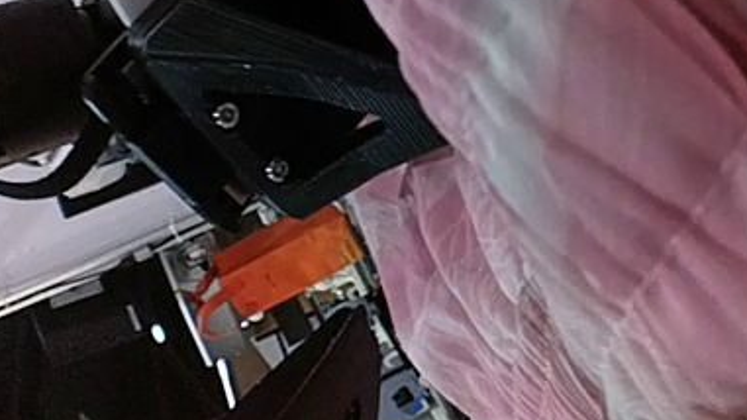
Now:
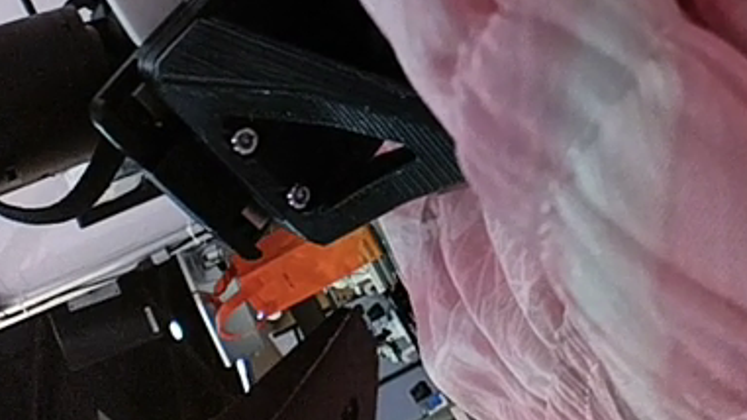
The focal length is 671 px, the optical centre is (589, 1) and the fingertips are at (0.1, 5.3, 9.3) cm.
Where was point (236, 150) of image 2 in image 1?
[218, 124]
